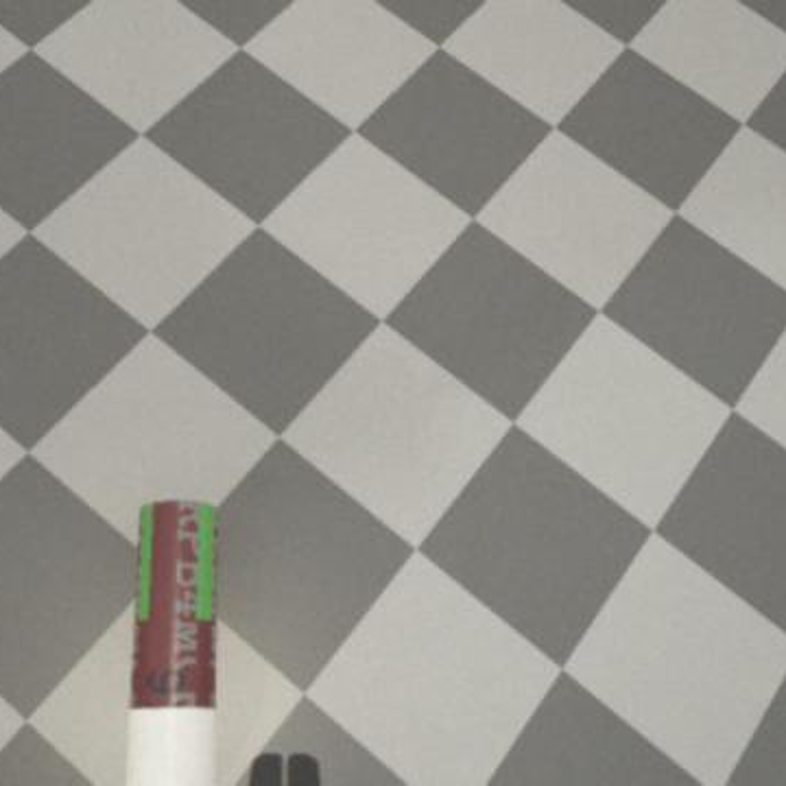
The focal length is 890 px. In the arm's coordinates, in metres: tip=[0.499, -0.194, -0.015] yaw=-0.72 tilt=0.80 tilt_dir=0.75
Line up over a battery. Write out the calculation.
Battery: at (175, 647)
Where the gripper would land if lowered straight down: (263, 757)
Error right in the image ≈ -0.021 m
Error up in the image ≈ 0.022 m
Image right, in the arm's axes = (cos(yaw), sin(yaw)) = (cos(-0.72), sin(-0.72)) = (0.752, -0.659)
Image up, in the arm's axes = (-sin(yaw), cos(yaw)) = (0.659, 0.752)
Move = error right × image right + error up × image up = -0.021 × (0.752, -0.659) + 0.022 × (0.659, 0.752) = (-0.001, 0.030) m
New position = tip + move = (0.499, -0.194) + (-0.001, 0.030) = (0.498, -0.164) m
Distance to move = √((-0.001)² + 0.030²) = 0.030 m
Lined up before moving (within 0.02 m)? 0.030 ≥ 0.02, so no
